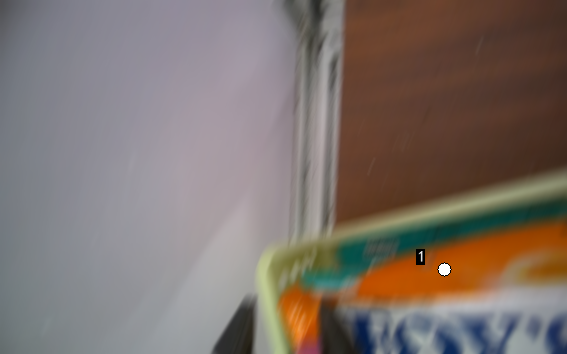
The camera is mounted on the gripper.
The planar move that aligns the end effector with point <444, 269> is 6.6 cm right and 2.4 cm up.
